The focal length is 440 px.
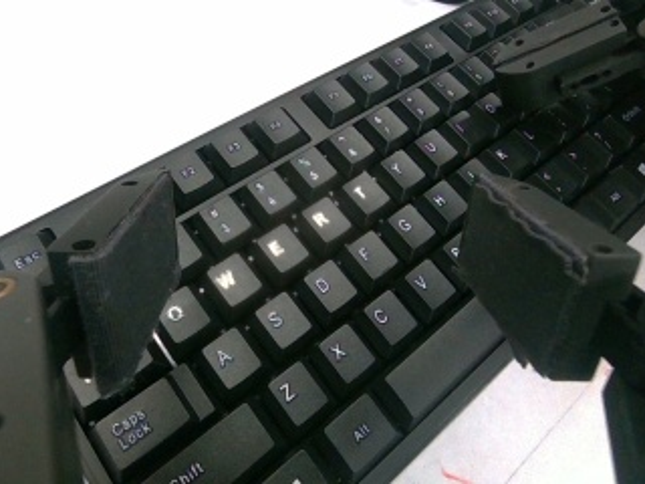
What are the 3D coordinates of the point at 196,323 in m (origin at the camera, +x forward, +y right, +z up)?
(0.127, -0.037, -0.024)

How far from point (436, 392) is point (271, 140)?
0.10m

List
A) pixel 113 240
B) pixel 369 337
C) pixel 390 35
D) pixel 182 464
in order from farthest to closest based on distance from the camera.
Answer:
pixel 390 35, pixel 369 337, pixel 182 464, pixel 113 240

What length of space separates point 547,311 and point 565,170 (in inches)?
5.02

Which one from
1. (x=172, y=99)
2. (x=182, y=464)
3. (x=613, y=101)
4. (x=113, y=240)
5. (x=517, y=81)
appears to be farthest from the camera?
(x=613, y=101)

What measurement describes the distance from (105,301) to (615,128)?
0.22 m

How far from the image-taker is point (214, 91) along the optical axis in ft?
0.65

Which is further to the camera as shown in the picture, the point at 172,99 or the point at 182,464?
the point at 172,99

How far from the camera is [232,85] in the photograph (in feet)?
0.66

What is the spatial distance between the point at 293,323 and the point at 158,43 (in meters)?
0.16

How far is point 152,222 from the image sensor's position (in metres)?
0.09

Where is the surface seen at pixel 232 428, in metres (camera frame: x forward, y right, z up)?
(0.118, -0.025, -0.051)

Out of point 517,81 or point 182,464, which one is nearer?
point 182,464

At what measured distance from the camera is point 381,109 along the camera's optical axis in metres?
0.18

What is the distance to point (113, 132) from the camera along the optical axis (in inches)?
6.92

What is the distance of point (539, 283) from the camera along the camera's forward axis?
3.29 inches

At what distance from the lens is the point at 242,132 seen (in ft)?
0.54

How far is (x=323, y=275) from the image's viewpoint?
142 millimetres

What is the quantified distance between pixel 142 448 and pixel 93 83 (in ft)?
0.51

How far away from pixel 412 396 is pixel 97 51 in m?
0.20

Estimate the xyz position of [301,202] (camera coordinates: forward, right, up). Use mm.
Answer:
(155, -8, 14)

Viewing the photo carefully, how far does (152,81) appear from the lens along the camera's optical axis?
192mm

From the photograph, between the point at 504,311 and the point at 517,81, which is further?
the point at 517,81
